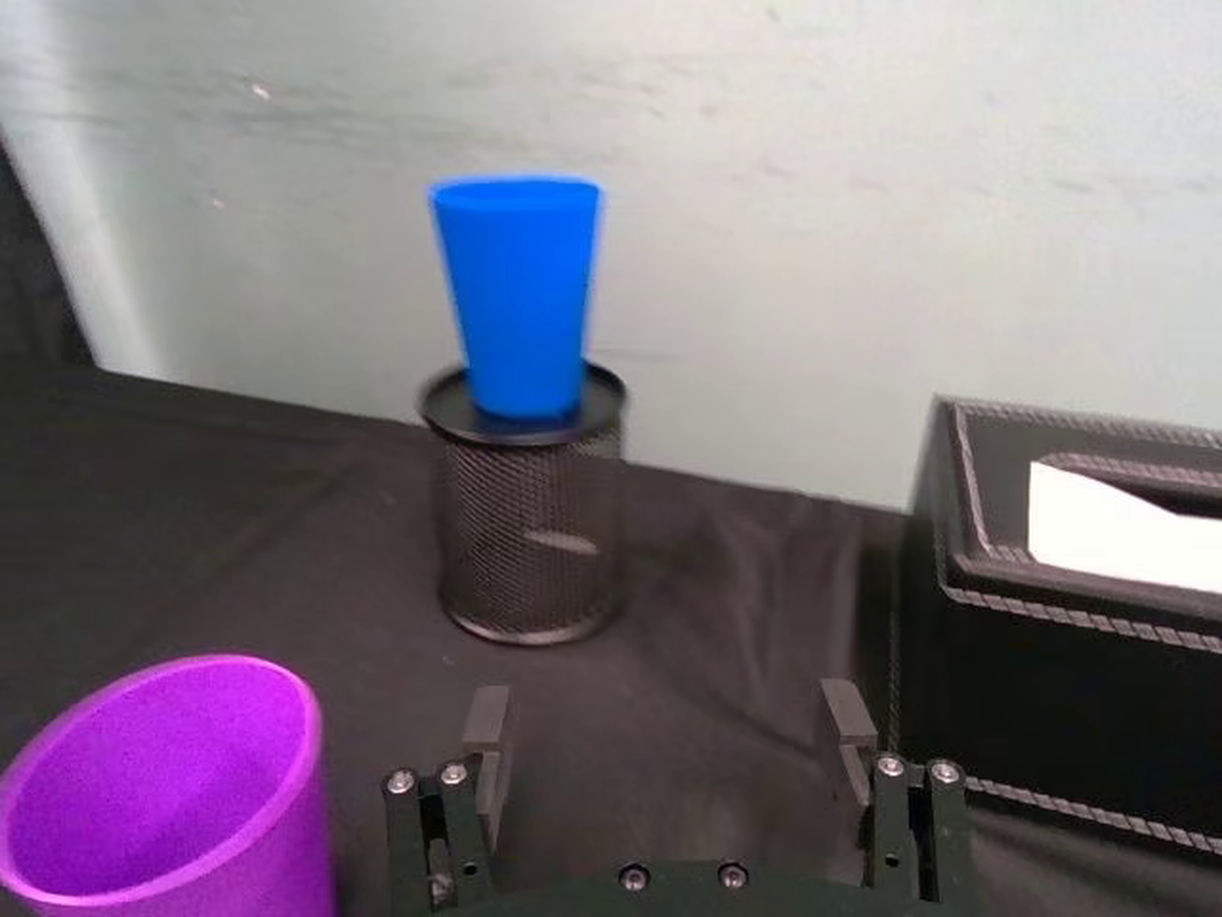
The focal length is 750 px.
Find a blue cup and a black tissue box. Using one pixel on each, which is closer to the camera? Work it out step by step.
Blue cup: pixel (520, 237), depth: about 25.1 cm
Black tissue box: pixel (1072, 686), depth: about 21.3 cm
Comparison: 21.3 < 25.1
Closer: black tissue box
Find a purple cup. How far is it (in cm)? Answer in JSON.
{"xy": [167, 801], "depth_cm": 19.3}
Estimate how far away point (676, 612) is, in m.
0.338
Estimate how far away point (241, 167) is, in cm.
79.1
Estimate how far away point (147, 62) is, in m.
0.768
